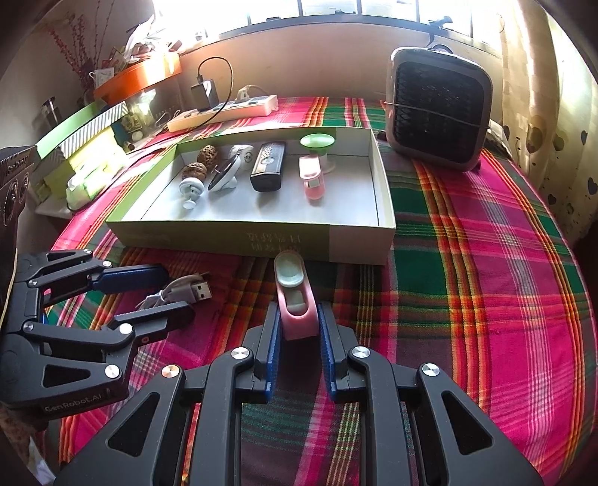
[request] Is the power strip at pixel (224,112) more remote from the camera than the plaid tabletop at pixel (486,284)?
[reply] Yes.
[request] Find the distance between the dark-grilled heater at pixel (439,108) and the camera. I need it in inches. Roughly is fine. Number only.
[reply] 6
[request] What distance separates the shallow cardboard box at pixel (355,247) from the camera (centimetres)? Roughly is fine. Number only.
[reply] 13
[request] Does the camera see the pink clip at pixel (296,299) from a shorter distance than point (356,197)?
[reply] Yes.
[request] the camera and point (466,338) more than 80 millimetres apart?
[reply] Yes.
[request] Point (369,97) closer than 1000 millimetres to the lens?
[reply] Yes.
